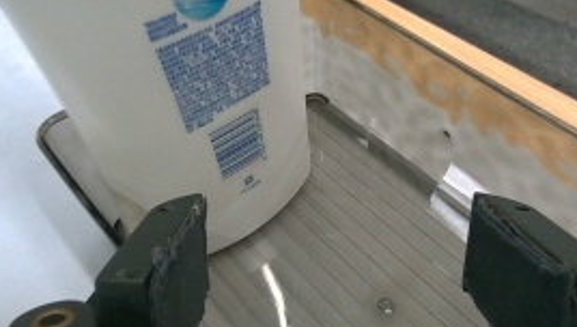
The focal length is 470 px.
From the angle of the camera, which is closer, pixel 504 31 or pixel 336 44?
pixel 336 44

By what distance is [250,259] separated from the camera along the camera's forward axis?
0.748 ft

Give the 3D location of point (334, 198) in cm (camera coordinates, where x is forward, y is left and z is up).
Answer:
(24.9, -2.5, -1.9)

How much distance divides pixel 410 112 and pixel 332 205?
0.205 ft

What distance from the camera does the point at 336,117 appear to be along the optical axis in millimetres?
286

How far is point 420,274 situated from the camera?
0.219 m

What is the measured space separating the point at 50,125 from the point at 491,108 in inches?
7.13

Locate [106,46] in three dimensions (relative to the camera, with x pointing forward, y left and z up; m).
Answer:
(0.135, 0.051, 0.033)

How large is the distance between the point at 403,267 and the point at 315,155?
0.268 ft

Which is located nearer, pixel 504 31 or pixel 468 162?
pixel 468 162

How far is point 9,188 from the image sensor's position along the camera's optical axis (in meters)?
0.269

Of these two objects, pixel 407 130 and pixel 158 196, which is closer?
pixel 158 196

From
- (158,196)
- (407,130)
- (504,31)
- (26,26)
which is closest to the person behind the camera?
(26,26)

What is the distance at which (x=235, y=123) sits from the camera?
17.9 centimetres

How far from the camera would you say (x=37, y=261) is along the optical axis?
23.7 centimetres

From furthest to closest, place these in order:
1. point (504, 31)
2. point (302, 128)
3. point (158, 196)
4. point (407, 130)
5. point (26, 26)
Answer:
point (504, 31) > point (407, 130) > point (302, 128) > point (158, 196) > point (26, 26)

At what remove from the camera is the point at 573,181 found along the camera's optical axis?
0.183 metres

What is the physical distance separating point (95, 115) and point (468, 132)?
0.519 feet

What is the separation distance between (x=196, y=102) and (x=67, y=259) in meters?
0.131

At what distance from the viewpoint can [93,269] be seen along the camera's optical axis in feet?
0.762

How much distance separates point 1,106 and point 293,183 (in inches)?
8.37

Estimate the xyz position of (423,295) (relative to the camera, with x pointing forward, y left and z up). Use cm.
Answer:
(21.3, -6.3, -6.2)

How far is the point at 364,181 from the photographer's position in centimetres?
25.5
